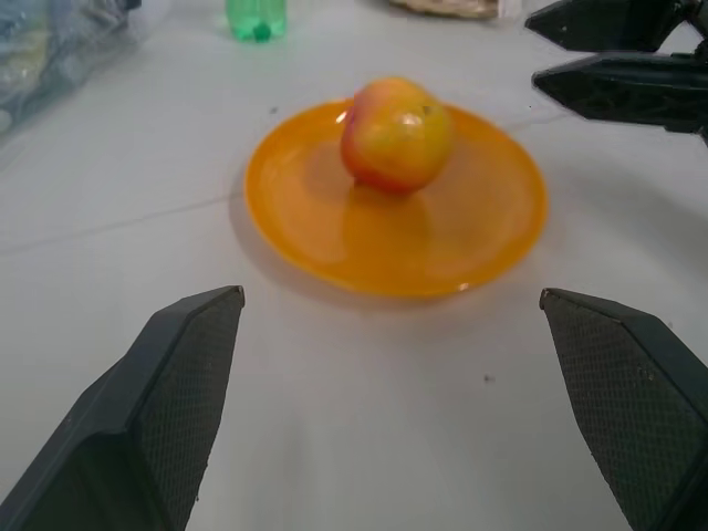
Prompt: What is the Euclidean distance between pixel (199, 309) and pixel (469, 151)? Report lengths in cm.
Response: 29.2

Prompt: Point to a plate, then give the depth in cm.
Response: (487, 238), 27.4 centimetres

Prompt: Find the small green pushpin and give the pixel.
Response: Not in frame

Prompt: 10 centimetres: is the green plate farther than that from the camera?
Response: Green plate not found

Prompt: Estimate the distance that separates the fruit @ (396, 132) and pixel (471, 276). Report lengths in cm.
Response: 9.6

